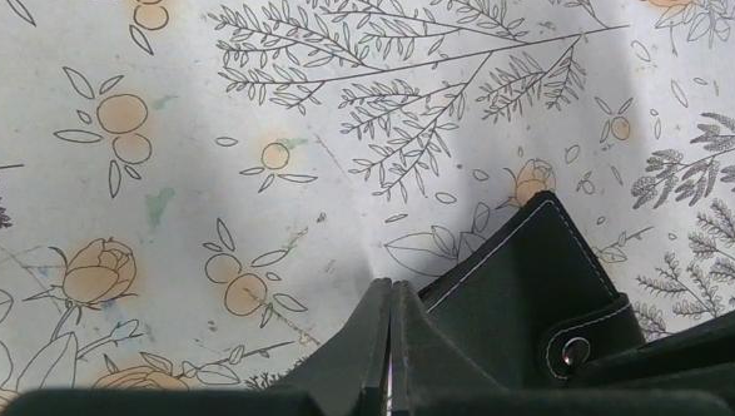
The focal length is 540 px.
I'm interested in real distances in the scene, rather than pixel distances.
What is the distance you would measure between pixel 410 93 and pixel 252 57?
5.1cm

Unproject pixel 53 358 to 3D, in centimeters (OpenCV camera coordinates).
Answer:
(-8.3, 4.0, 14.5)

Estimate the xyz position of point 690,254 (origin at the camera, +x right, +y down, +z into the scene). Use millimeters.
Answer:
(131, 19, 209)

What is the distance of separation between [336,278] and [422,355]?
80mm

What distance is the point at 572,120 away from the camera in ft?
0.646

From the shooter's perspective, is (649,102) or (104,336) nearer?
(104,336)

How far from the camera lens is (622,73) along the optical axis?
20.5 centimetres

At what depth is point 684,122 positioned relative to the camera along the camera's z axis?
0.213m

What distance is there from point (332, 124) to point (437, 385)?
109 millimetres

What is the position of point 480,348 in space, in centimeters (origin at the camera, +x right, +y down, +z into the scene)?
(3.4, 4.3, 16.1)

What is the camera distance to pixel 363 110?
174 millimetres

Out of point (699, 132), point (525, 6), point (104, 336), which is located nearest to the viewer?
point (104, 336)

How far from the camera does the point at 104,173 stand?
0.151 meters

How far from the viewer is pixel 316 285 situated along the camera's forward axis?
0.166m

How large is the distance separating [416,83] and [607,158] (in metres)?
0.081

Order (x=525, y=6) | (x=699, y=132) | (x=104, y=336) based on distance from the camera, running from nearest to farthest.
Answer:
(x=104, y=336) → (x=525, y=6) → (x=699, y=132)

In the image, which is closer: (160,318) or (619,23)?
(160,318)

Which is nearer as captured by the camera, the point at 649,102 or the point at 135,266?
the point at 135,266

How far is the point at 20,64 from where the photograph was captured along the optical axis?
14.8 centimetres

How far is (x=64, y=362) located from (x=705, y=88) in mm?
251

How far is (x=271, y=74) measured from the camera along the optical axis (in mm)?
166

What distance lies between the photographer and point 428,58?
18.2cm

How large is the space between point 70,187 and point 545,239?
0.455 ft
